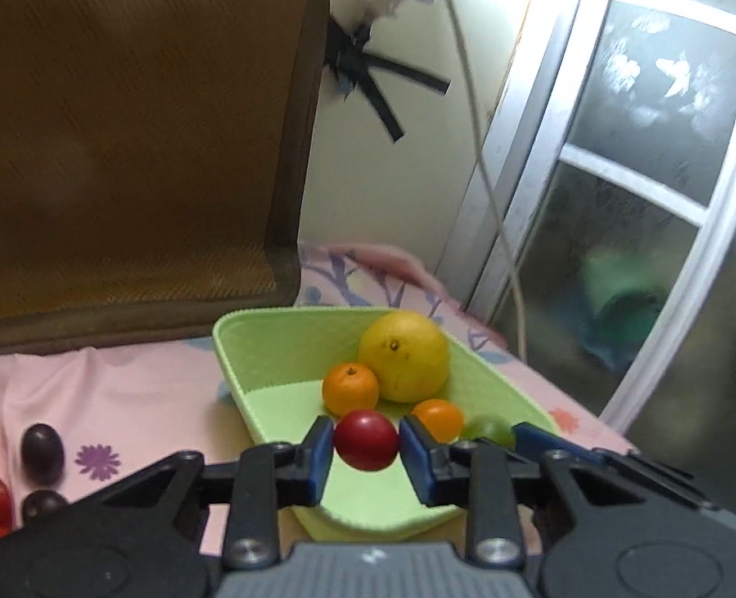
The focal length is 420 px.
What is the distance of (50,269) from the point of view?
26.5cm

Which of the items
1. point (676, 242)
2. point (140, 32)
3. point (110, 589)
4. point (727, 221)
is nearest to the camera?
point (110, 589)

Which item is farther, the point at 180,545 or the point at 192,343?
the point at 192,343

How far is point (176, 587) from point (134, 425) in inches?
7.44

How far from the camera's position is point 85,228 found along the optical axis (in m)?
0.274

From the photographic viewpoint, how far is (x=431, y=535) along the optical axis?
7.49 inches

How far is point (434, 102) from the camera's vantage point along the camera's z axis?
0.452 m

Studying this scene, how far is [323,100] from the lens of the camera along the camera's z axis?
0.369 metres

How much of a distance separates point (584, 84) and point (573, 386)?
0.413 m

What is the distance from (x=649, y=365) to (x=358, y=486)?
35.4 cm

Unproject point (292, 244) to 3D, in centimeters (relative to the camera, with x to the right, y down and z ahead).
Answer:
(-7.4, -5.4, 41.1)

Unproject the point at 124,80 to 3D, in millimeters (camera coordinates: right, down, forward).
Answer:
(-179, -166, 242)

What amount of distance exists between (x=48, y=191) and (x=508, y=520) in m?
0.344

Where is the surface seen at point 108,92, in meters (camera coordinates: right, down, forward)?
(-0.190, -0.156, 0.238)

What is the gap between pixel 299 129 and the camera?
1.160 feet

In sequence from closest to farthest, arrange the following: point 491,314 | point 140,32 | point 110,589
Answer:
point 110,589 → point 140,32 → point 491,314

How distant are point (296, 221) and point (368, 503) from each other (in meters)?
0.279

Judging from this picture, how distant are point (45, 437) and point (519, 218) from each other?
0.565 meters

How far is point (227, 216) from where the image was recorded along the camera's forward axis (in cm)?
35.2

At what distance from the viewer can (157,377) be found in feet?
0.799

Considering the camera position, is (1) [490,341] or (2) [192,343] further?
(1) [490,341]

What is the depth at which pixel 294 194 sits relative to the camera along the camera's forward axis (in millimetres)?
384

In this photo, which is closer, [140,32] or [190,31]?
[140,32]
